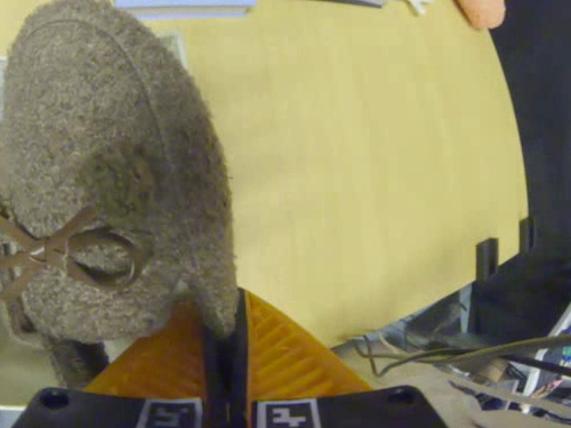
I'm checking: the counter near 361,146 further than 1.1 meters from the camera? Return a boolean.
false
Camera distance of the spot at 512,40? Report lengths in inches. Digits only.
39.5
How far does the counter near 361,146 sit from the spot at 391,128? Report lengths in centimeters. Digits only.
6.9
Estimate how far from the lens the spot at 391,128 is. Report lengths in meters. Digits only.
0.505
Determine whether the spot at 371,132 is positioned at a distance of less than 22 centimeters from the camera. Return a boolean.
false
